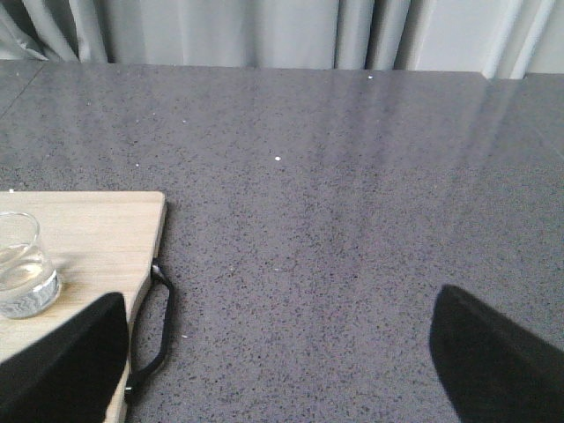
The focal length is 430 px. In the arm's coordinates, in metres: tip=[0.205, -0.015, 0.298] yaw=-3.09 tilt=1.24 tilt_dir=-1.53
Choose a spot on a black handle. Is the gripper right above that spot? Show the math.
Black handle: pixel (137, 378)
Going straight down, the gripper lands: below the picture
Gap right in the picture ≈ -0.093 m
Gap up in the picture ≈ 0.075 m
Picture right, in the arm's axes = (cos(yaw), sin(yaw)) = (cos(-3.09), sin(-3.09)) = (-0.999, -0.052)
Picture up, in the arm's axes = (-sin(yaw), cos(yaw)) = (0.052, -0.999)
Move = gap right × picture right + gap up × picture up = -0.093 × (-0.999, -0.052) + 0.075 × (0.052, -0.999) = (0.097, -0.070) m
Target = tip + move = (0.205, -0.015) + (0.097, -0.070) = (0.302, -0.085) m
Distance to move = √(0.097² + (-0.070)²) = 0.120 m
Lined up (within 0.02 m)? 0.120 ≥ 0.02, so no
